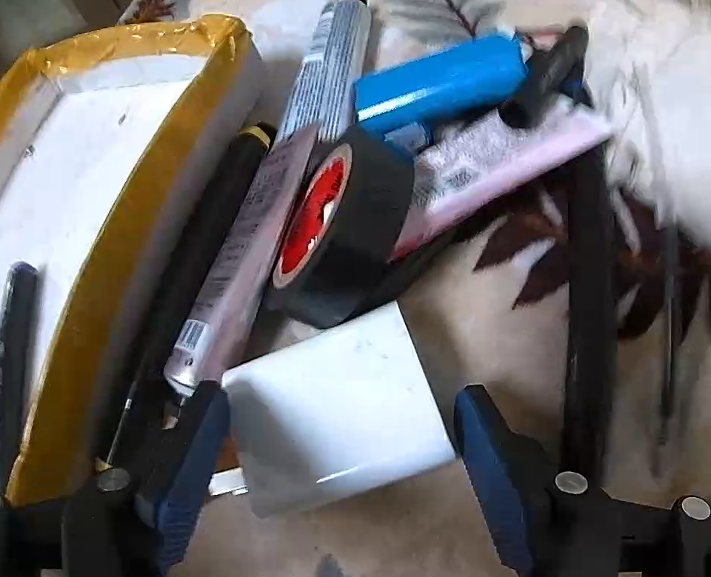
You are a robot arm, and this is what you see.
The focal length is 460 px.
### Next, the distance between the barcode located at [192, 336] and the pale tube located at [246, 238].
3.9 centimeters

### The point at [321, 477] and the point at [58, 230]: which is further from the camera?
the point at [58, 230]

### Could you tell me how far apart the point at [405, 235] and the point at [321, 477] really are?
6.9 centimeters

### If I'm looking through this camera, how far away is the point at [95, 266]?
12.6 centimeters

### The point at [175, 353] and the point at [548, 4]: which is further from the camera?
the point at [548, 4]

